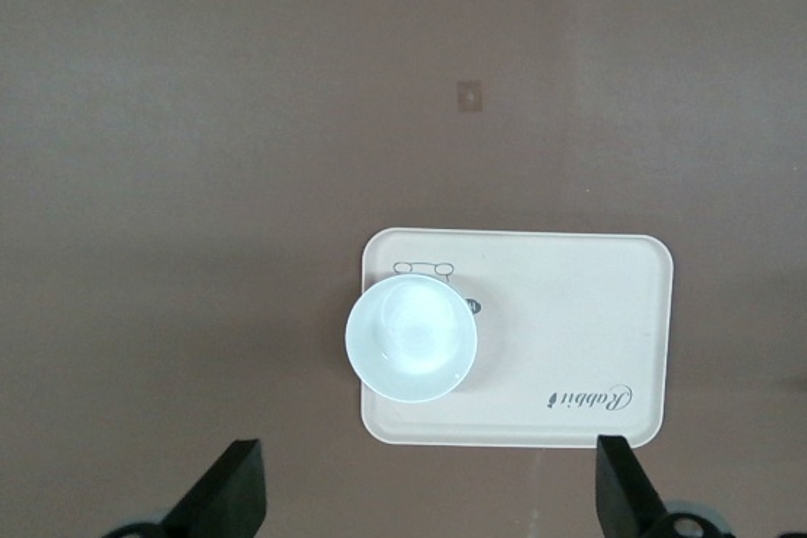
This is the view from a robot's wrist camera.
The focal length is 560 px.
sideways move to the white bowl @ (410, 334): Left: 4.7 cm
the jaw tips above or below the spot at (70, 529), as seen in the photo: Above
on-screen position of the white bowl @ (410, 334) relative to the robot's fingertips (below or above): Above
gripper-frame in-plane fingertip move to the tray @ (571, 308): Right: 11.3 cm; down: 4.6 cm
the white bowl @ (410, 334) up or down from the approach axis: Down
